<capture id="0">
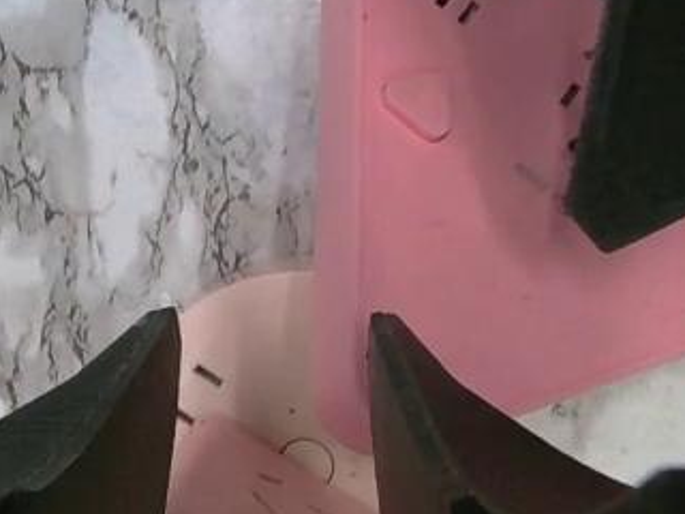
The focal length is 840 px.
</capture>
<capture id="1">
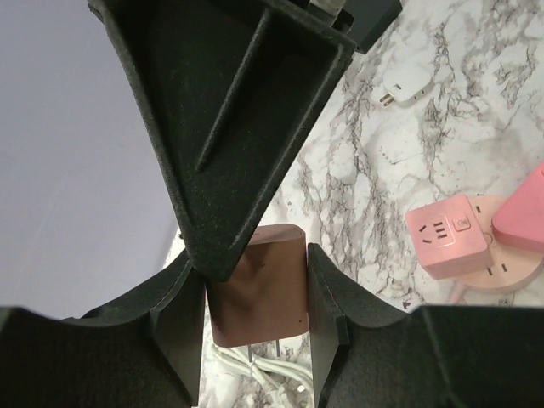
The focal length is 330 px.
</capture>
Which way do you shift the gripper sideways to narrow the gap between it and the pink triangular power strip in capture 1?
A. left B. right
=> B.
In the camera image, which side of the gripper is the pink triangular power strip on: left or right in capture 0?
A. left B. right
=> B.
